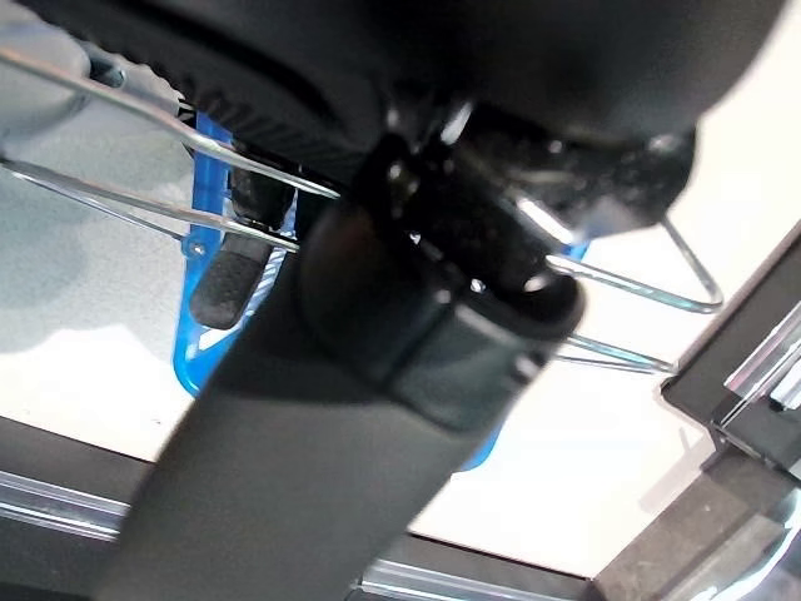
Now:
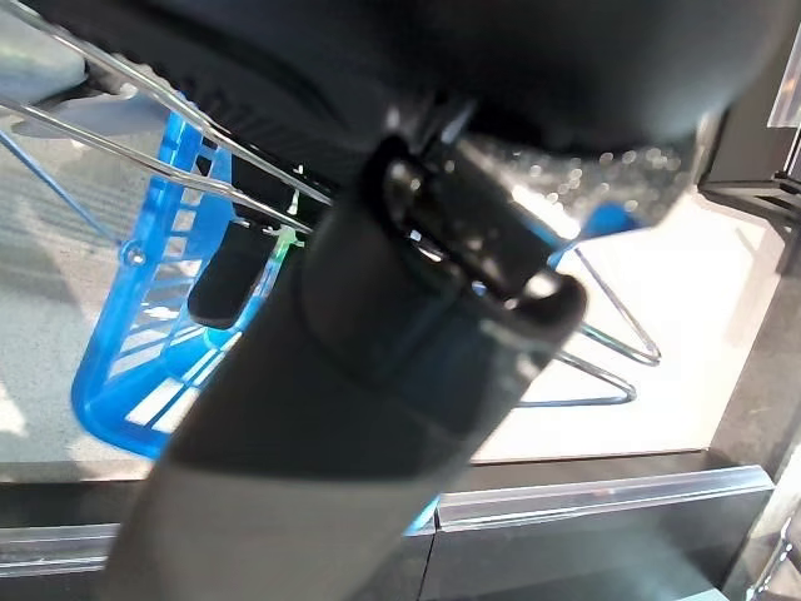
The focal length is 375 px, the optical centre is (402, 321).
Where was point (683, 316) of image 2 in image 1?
[612, 478]
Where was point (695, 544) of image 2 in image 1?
out of view
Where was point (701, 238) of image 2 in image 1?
[649, 428]
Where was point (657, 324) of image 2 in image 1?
[589, 478]
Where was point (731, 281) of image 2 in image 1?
[660, 464]
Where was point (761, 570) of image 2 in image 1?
out of view
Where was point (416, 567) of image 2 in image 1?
out of view
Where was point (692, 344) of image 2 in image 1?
[611, 500]
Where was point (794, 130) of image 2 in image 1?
[741, 398]
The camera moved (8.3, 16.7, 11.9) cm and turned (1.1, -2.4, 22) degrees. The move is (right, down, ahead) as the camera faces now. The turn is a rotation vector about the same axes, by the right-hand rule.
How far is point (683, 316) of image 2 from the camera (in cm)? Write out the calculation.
In image 1: (612, 478)
Lens distortion: small
With the camera's turn undone = (612, 478) rotated by (-1.1, 2.4, -22) degrees = (681, 394)
Parallax in y = 394 - 316 = 78 px
Pixels from centre = 394 - 321 = 73 px
Depth = (focal length × move down - pixels from centre × move ahead) / parallax = (375 × 16.7 - 73 × 11.9) / 78 = (6262.5 - 868.7) / 78 = 5393.8 / 78 = 69.2 cm
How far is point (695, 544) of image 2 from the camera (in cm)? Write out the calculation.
In image 1: out of view, so can't triangulate
Depth ≈ 68.9 cm
